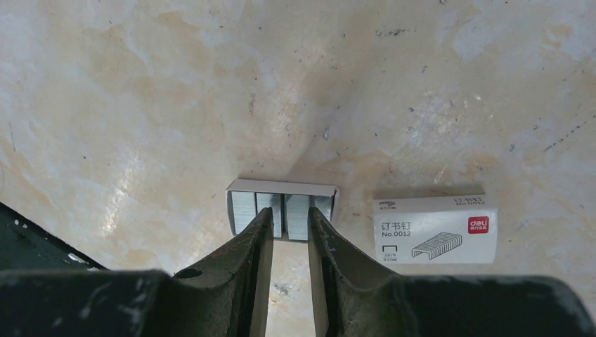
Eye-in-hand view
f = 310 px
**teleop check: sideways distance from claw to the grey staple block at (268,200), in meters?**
left: 0.011 m

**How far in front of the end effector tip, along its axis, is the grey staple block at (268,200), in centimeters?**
0.8 cm

